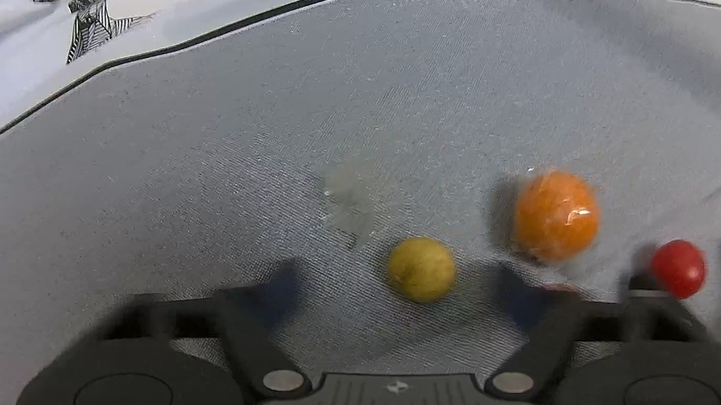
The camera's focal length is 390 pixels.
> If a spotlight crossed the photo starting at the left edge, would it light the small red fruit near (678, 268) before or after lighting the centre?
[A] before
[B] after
[B]
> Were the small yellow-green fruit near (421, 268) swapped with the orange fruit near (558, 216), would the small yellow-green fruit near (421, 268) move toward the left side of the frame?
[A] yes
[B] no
[B]
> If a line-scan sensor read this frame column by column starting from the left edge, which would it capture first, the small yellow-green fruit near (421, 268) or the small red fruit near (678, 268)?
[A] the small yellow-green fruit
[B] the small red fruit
[A]
